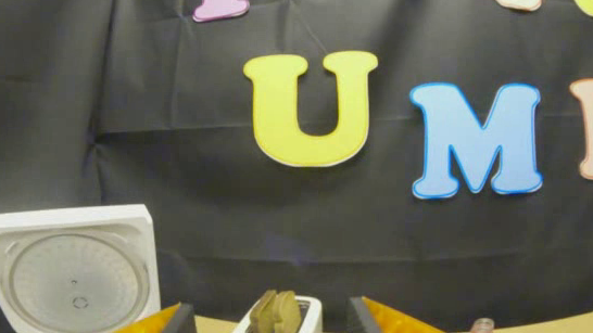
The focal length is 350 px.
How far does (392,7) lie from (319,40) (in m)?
0.237

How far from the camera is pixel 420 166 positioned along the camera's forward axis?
834 millimetres

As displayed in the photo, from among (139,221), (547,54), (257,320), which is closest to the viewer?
(139,221)

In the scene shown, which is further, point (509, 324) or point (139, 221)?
point (509, 324)

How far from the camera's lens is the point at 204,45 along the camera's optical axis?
0.934 metres

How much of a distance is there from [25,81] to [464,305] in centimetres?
143.8

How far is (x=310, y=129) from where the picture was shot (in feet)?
2.962

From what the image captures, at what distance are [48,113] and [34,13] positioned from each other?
36.8cm

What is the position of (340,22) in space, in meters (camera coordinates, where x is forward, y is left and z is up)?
(0.868, -0.127, 0.447)

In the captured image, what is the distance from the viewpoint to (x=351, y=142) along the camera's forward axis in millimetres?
874

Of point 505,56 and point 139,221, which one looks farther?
point 505,56

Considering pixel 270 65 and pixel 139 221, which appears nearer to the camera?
pixel 139 221

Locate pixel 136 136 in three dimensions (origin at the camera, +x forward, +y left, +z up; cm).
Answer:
(96.8, 48.6, 10.4)

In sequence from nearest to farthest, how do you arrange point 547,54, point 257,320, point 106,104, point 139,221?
point 139,221
point 257,320
point 547,54
point 106,104

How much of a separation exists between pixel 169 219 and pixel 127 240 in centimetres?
53.9

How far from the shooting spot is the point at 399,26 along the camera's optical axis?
2.751 ft

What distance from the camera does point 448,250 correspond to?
81.8 cm

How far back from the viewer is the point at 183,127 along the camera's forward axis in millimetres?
948

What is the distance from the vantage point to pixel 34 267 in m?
0.365

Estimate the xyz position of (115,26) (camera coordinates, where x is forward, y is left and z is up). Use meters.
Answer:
(0.984, 0.617, 0.550)

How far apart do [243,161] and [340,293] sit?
48.9 centimetres

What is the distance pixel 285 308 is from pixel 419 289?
437mm

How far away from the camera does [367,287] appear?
2.844 feet
